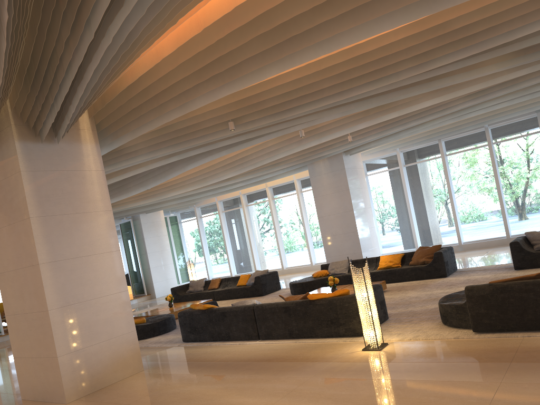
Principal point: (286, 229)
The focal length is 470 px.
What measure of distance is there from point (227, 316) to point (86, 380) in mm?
2357

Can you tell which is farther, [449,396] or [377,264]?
[377,264]

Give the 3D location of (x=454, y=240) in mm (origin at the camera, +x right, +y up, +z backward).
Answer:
(5300, -354, -14744)

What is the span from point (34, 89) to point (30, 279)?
8.33ft

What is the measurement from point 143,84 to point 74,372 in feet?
12.9

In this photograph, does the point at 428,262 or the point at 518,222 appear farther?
the point at 518,222

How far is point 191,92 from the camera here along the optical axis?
239 inches

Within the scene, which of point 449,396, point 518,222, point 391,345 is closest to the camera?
point 449,396

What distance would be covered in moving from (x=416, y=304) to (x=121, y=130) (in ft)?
18.2

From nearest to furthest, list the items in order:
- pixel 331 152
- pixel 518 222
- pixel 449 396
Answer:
pixel 449 396, pixel 331 152, pixel 518 222

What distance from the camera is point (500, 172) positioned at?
13.8m

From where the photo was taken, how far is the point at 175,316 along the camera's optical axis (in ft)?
38.6

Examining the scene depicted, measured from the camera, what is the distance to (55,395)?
6.29m

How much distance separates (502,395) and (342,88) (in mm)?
4857

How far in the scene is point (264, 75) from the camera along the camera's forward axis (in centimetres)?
560

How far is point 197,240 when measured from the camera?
21241 mm

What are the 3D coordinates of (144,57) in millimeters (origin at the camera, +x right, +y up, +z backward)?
(-1735, 2105, -5714)

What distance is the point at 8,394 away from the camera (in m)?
7.33

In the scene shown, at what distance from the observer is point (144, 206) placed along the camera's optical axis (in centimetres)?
1793

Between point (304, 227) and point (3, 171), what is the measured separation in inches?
477

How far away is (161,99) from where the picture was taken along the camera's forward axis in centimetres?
625

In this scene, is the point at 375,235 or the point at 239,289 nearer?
the point at 239,289

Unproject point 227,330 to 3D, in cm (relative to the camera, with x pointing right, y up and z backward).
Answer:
(-100, -171, -792)
